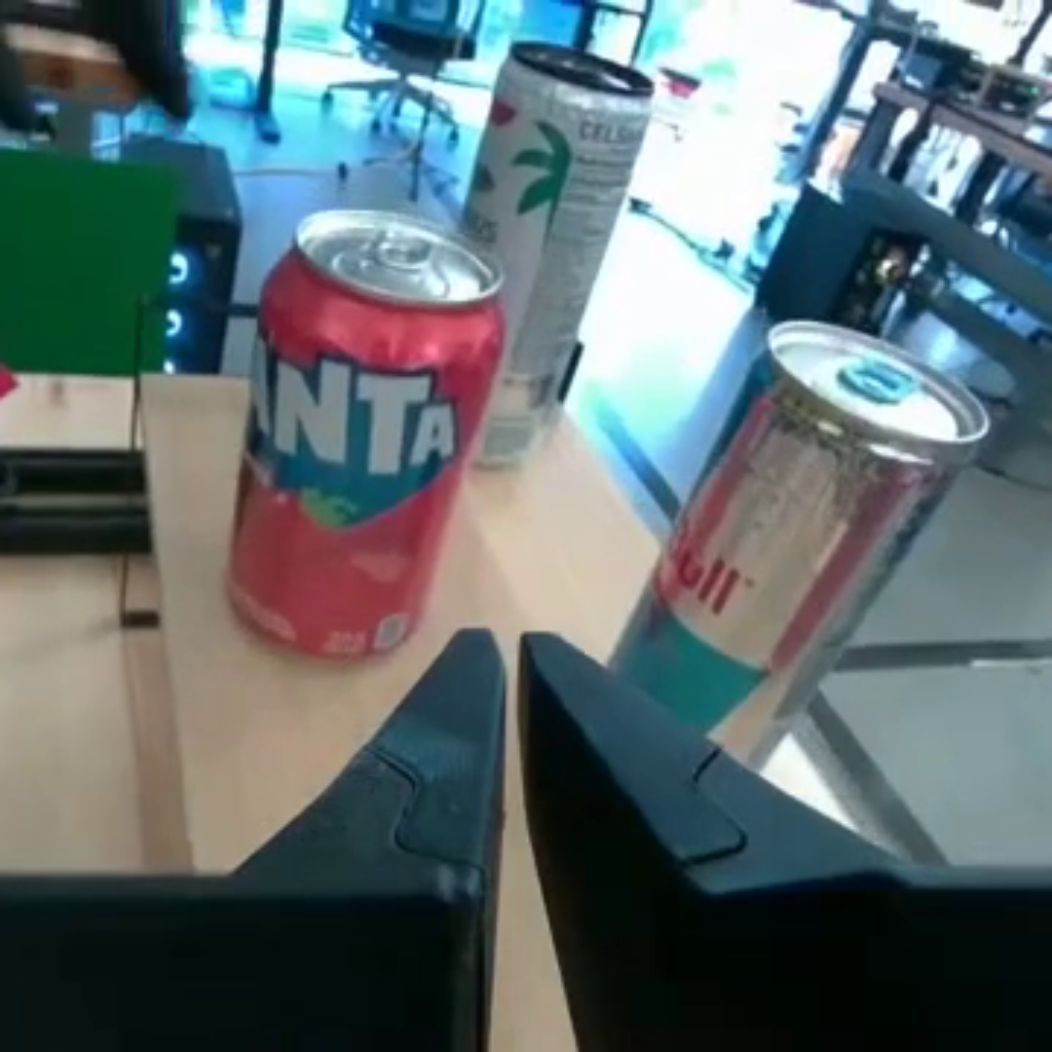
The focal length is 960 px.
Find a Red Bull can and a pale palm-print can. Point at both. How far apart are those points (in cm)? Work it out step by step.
Red Bull can: at (863, 428), depth ≈ 19.9 cm
Pale palm-print can: at (571, 103), depth ≈ 31.2 cm
Offset in the image plane ≈ 12.6 cm
Depth offset = 31.2 - 19.9 = 11.3 cm
Straight-line distance = sqrt(offset in the image plane^2 + depth offset^2) = sqrt(12.6^2 + 11.3^2) = 16.9 cm
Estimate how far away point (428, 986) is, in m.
0.035
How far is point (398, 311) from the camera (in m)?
0.224
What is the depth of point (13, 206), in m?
1.329
